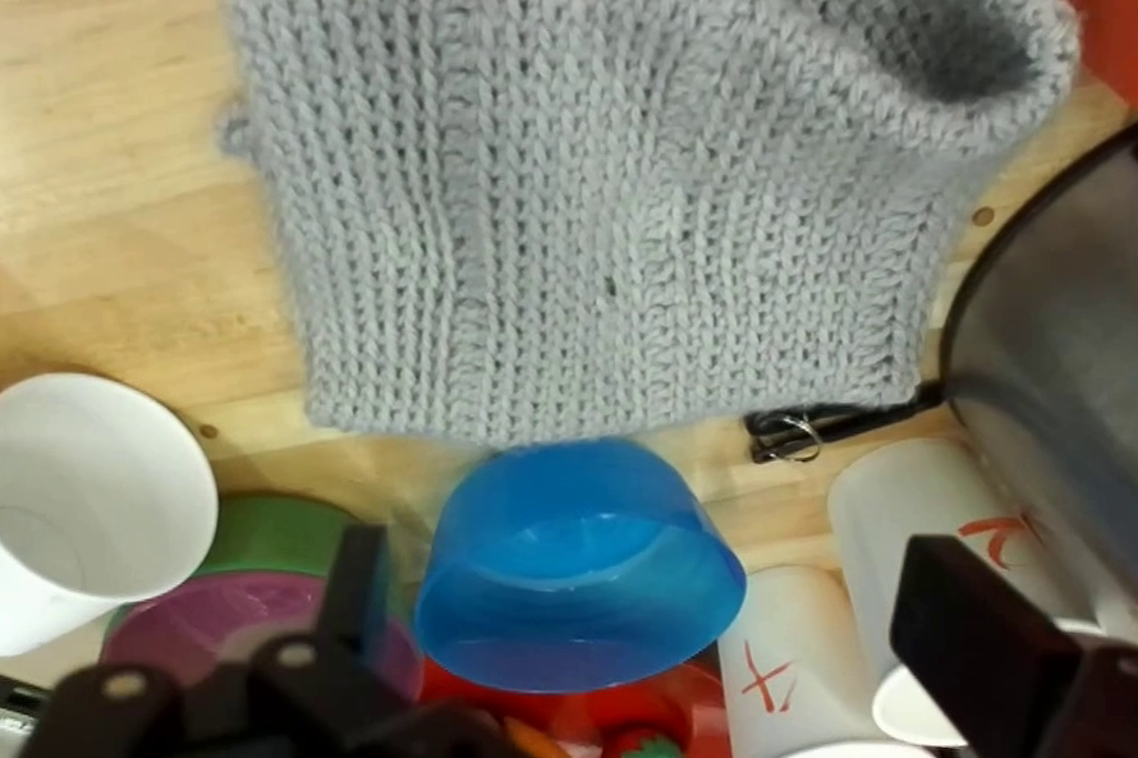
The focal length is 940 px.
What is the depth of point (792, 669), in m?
0.384
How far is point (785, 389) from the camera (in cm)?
28.9
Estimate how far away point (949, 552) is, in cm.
14.8
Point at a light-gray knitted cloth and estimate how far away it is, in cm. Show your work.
Pixel: (622, 200)
Endpoints: (275, 223), (963, 223)
Size in pixels = 963 − 275 = 688 px
Physical size ≈ 18.7 cm
Depth = focal length × physical size ÷ size in pixels = 940 × 18.7 ÷ 688 = 25.5 cm
